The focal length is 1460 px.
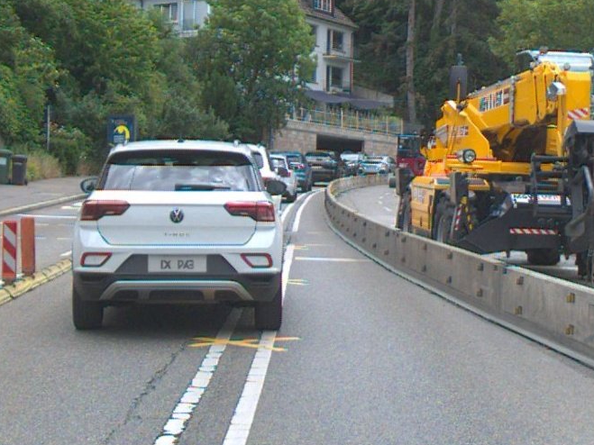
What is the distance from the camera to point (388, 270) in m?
19.1

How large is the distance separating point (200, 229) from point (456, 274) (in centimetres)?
521

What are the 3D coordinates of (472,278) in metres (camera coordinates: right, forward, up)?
(1.83, 15.13, -0.56)

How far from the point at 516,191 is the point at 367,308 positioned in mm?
4922

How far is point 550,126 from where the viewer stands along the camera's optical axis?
19.2m

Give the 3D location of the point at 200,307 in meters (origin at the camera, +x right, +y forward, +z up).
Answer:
(-0.77, 11.62, -0.64)

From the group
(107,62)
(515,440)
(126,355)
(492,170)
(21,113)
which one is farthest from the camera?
(107,62)

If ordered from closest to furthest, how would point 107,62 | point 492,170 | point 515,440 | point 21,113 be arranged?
1. point 515,440
2. point 492,170
3. point 21,113
4. point 107,62

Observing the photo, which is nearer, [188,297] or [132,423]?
[132,423]

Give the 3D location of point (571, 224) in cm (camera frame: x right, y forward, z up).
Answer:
(306, 1626, -3)

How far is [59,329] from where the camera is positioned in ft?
40.3

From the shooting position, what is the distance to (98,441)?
7.79 m

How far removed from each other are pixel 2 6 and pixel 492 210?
1813 inches

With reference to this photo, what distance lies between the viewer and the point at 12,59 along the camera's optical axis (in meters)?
58.3

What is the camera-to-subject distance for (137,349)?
11.0 metres

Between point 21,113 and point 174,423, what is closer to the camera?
point 174,423

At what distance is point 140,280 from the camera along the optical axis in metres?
11.3

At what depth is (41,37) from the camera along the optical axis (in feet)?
209

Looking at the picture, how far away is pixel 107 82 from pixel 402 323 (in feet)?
178

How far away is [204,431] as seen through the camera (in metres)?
8.06

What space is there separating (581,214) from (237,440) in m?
9.48

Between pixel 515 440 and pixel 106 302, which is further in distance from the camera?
pixel 106 302

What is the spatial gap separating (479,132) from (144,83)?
48.8 m
